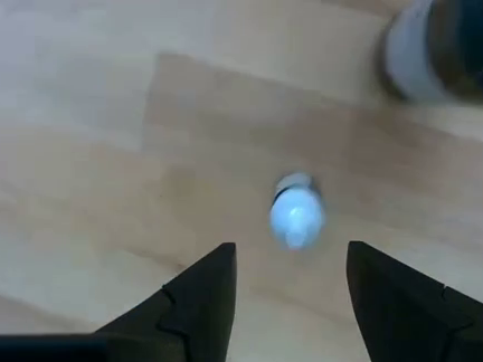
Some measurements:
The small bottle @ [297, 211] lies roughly 1.6 cm from the fingertips.
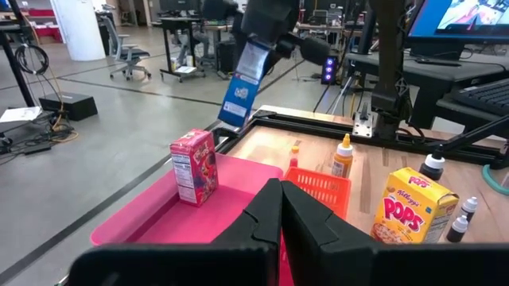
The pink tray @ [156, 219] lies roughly 37.8 cm from the fingertips.
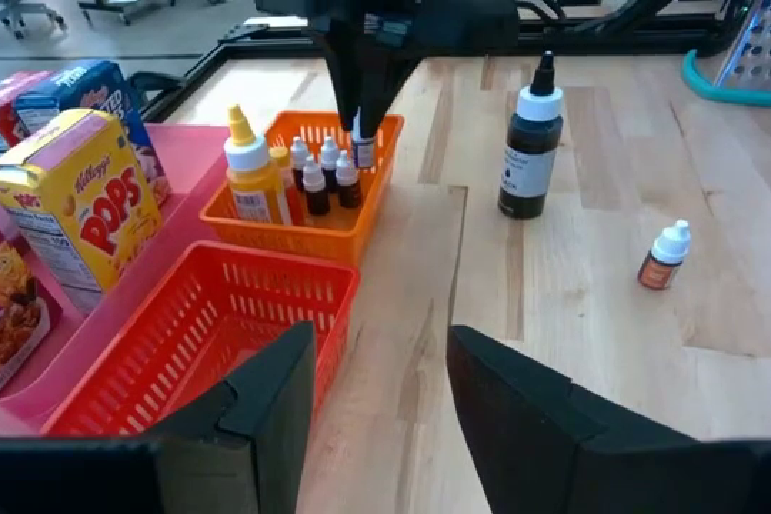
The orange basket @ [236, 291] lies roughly 20.7 cm from the fingertips.
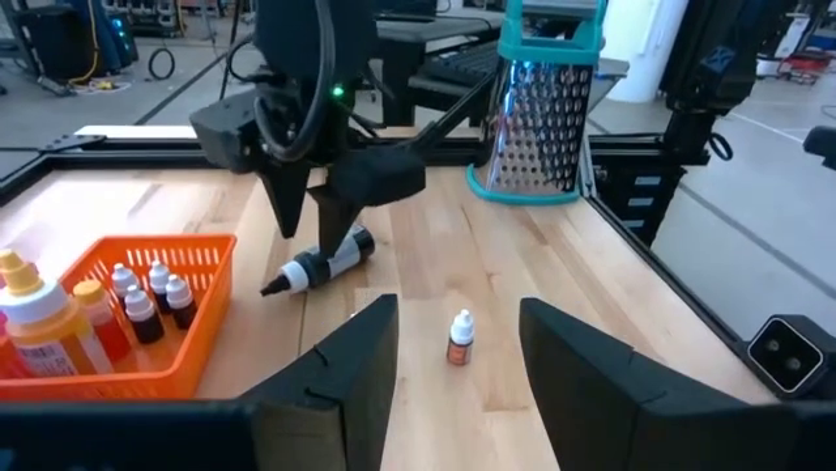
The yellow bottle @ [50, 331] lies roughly 26.2 cm from the fingertips.
